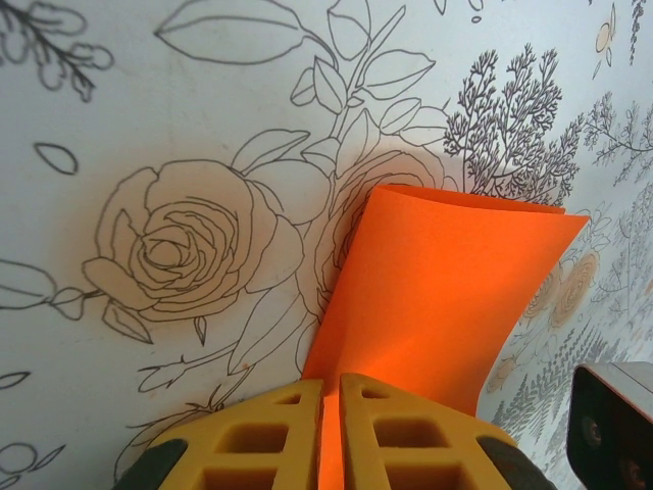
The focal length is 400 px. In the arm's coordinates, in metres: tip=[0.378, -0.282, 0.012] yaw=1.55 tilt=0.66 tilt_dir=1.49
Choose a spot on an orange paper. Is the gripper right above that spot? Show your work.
Orange paper: pixel (445, 267)
Where the gripper would land: (324, 389)
Offset right in the picture ~ 0.030 m
Offset up in the picture ~ 0.026 m
Picture right, in the arm's axes = (cos(yaw), sin(yaw)) = (cos(1.55), sin(1.55)) = (0.021, 1.000)
Picture up, in the arm's axes = (-sin(yaw), cos(yaw)) = (-1.000, 0.021)
Move = offset right * picture right + offset up * picture up = 0.030 * (0.021, 1.000) + 0.026 * (-1.000, 0.021) = (-0.025, 0.031) m
Target = tip + move = (0.378, -0.282) + (-0.025, 0.031) = (0.353, -0.251) m
Distance to move = sqrt((-0.025)**2 + 0.031**2) = 0.040 m
Lined up (within 0.02 m)? 0.040 >= 0.02, so no
